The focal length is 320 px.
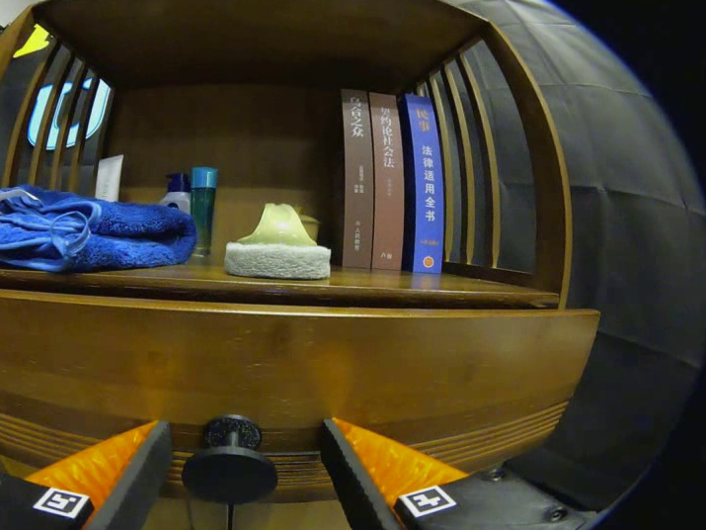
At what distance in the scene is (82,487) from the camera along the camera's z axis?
0.159ft

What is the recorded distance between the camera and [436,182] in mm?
382

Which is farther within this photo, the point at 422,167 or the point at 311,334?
the point at 422,167

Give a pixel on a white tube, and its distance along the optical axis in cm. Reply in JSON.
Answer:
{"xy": [110, 178], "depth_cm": 35.1}

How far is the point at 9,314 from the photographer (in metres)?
0.09

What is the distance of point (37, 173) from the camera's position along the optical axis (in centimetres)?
22.4

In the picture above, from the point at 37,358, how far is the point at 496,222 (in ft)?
1.34

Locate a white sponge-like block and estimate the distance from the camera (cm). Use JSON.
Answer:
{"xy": [277, 253], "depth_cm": 19.2}

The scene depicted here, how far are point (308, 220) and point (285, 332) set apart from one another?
30.0cm

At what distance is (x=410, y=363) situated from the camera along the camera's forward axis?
15.4 cm

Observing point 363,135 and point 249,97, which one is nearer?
point 363,135

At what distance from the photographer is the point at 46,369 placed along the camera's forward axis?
9.5 centimetres

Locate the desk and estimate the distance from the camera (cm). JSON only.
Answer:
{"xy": [402, 288], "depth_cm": 19.1}

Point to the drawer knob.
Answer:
(230, 463)

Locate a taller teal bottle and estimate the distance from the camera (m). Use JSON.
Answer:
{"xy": [202, 205], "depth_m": 0.398}

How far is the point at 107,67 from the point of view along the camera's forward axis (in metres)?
0.31

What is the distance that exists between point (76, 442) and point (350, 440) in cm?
14.6

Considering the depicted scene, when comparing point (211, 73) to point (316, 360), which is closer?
point (316, 360)

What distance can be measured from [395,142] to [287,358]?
1.139ft

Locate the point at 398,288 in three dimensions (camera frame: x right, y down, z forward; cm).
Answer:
(2.7, 1.5, 18.8)

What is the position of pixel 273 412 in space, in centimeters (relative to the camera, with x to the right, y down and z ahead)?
(-3.3, 7.9, 13.3)

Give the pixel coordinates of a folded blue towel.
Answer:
(75, 231)

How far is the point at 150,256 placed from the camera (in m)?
0.21
